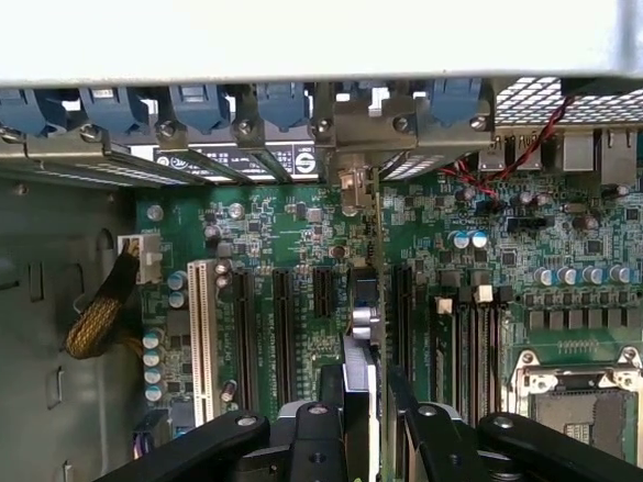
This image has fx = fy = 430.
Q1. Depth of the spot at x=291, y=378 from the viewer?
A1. Close to 0.227 m.

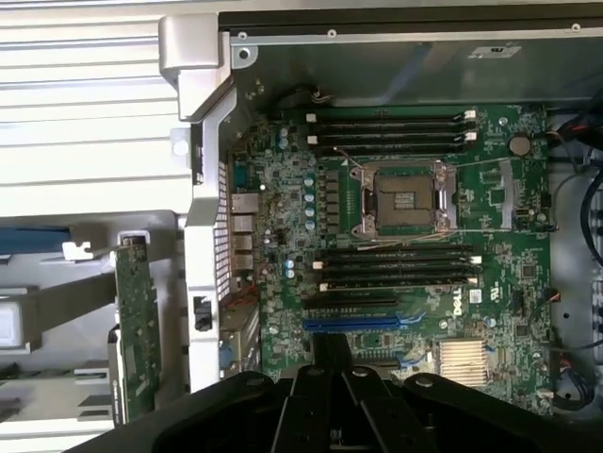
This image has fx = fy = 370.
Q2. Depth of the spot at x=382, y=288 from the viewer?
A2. Close to 0.354 m.

